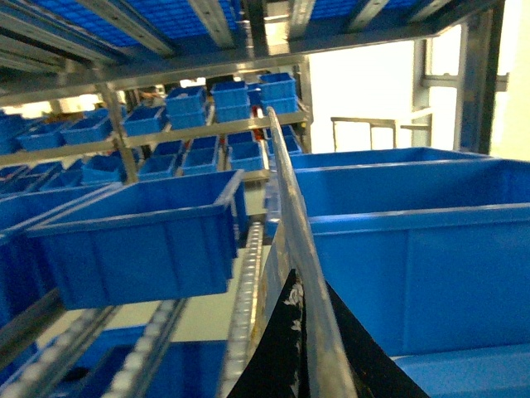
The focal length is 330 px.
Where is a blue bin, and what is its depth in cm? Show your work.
Location: (168, 240)
Opposite edges: (44, 252), (234, 231)
Size in pixels = √((234 - 44)² + (252 - 231)²) = 191 px
Real size ≈ 33.9 cm
Depth = focal length · real size / size in pixels = 330 · 33.9 / 191 = 58.6 cm
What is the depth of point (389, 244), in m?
0.339
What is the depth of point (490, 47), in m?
0.724
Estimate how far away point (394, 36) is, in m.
0.831
